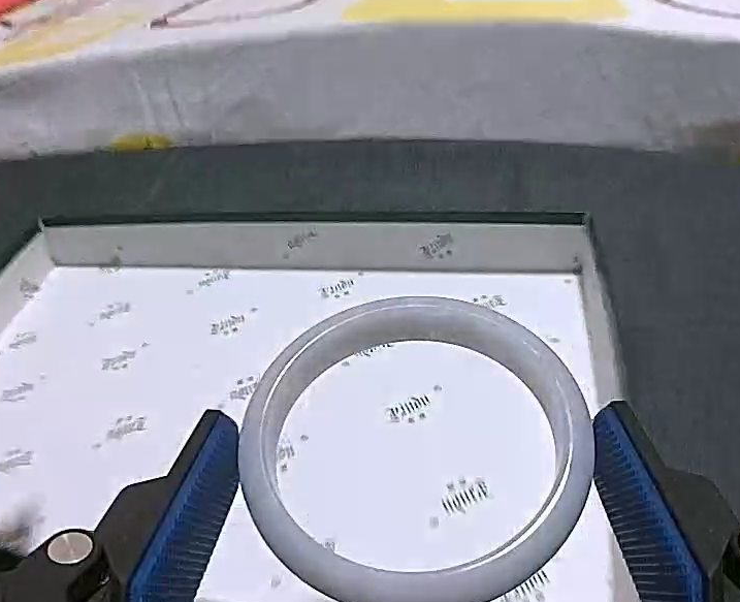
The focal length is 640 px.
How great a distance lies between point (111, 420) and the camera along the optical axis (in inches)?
10.57

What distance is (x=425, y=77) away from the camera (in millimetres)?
487

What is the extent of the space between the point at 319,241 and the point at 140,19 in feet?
1.87

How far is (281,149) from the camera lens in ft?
1.67

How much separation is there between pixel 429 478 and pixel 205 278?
0.18 meters

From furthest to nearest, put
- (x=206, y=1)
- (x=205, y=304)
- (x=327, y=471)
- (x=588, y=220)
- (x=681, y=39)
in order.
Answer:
(x=206, y=1) → (x=681, y=39) → (x=205, y=304) → (x=588, y=220) → (x=327, y=471)

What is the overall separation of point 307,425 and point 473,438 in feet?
0.22

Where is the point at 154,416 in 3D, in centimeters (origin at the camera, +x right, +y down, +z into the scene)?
(-9.6, 5.2, 26.8)

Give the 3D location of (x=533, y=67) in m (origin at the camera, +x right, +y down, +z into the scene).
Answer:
(0.126, -0.182, 0.460)

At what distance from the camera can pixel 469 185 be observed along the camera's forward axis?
0.43 m

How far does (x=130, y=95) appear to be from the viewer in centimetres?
57.1

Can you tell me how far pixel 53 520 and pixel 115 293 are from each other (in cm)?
15.3

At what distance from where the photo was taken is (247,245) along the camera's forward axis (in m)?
0.34

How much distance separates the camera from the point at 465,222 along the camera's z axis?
1.014 feet

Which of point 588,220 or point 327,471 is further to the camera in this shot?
point 588,220

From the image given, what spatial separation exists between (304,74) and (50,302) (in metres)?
0.29

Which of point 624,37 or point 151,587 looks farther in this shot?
point 624,37

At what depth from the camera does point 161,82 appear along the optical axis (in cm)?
55.8

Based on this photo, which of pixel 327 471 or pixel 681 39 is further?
pixel 681 39

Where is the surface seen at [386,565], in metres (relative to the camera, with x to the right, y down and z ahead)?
(0.004, 0.090, 0.202)

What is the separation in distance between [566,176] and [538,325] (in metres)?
0.18

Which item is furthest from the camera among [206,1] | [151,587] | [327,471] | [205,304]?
[206,1]

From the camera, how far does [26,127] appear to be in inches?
24.33
